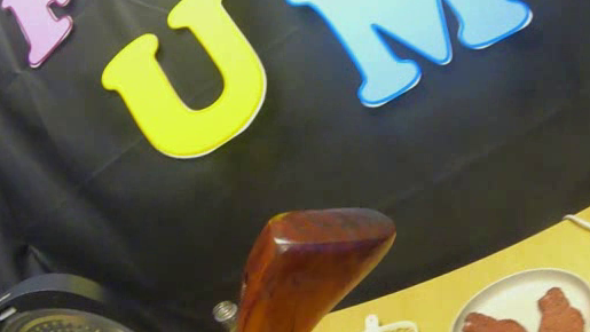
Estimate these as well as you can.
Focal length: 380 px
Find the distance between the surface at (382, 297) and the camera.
Approximately 70.3 centimetres.
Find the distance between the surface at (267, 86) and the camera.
Approximately 66.5 centimetres.
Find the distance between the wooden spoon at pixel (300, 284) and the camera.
Approximately 8.2 centimetres.
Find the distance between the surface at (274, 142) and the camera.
Approximately 68.6 centimetres.
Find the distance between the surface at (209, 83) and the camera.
Approximately 68.4 centimetres.
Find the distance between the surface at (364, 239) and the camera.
Approximately 8.1 centimetres.
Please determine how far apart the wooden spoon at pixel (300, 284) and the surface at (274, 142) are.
Approximately 61.1 centimetres.
